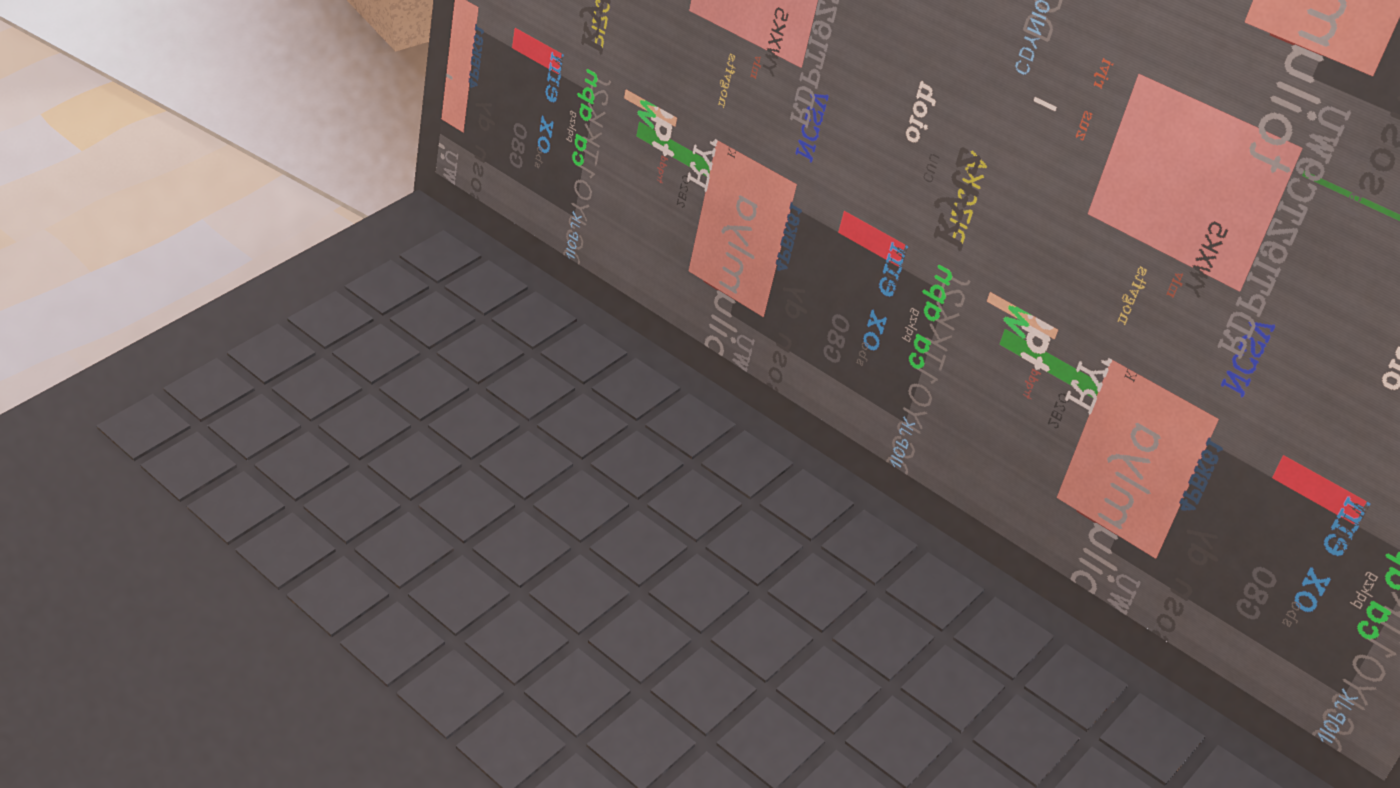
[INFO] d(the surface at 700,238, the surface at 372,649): 0.129 meters.
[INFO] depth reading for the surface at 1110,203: 0.325 meters.
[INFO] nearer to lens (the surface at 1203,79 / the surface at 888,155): The surface at 1203,79.
